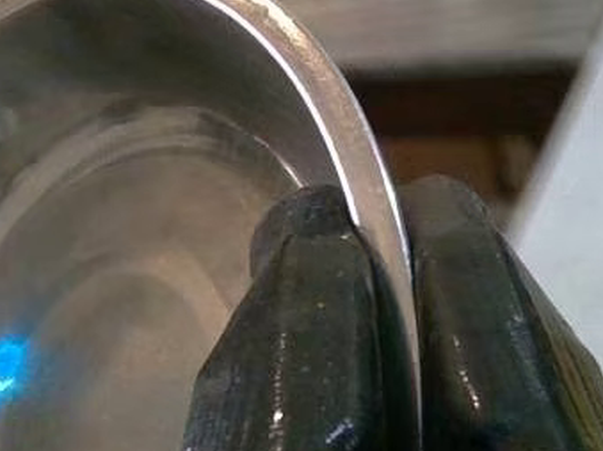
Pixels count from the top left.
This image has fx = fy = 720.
depth from camera for the spot at pixel (543, 336)
Use centimetres. Round it. Looking through the camera, the spot at pixel (543, 336) is about 6cm away.
depth from camera for the spot at pixel (562, 190)
Use centimetres. Round it. Looking through the camera, the spot at pixel (562, 190) is about 37cm away.
depth from camera for the spot at pixel (376, 357)
Use centimetres. Round it. Looking through the camera, the spot at pixel (376, 357) is about 6cm away.
depth from camera for the spot at pixel (61, 185)
Use centimetres. Round it. Looking through the camera, the spot at pixel (61, 185) is about 17cm away.
depth from camera for the spot at pixel (136, 119)
Use centimetres. Round it. Looking through the camera, the spot at pixel (136, 119) is about 16cm away.
depth from camera for the spot at pixel (80, 276)
Use centimetres. Round it. Looking through the camera, the spot at pixel (80, 276) is about 17cm away.
what is distance of the spot at pixel (450, 269) to the camera
Use centimetres. Round it. The spot at pixel (450, 269) is at a depth of 7cm.
